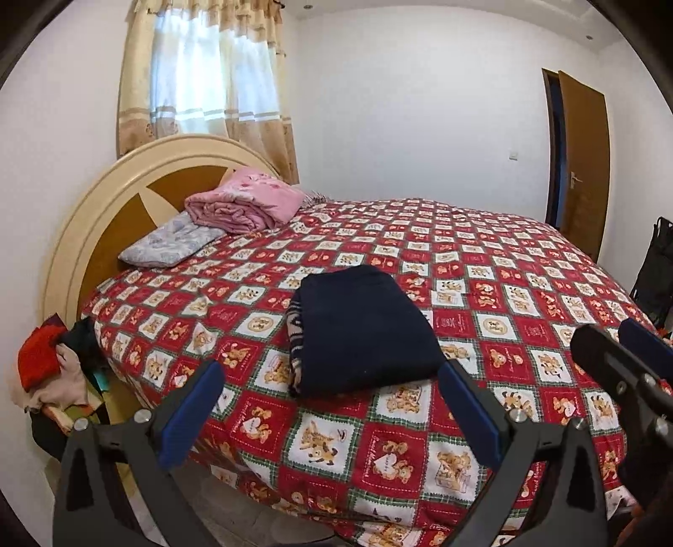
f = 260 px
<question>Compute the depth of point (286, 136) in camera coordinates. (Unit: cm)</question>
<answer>178.5 cm</answer>
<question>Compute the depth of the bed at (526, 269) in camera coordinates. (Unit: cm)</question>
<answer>60.6 cm</answer>
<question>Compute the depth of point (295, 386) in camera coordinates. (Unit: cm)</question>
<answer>30.8 cm</answer>
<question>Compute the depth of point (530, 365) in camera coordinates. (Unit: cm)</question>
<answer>31.2 cm</answer>
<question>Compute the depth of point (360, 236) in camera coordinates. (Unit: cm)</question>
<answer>93.5 cm</answer>
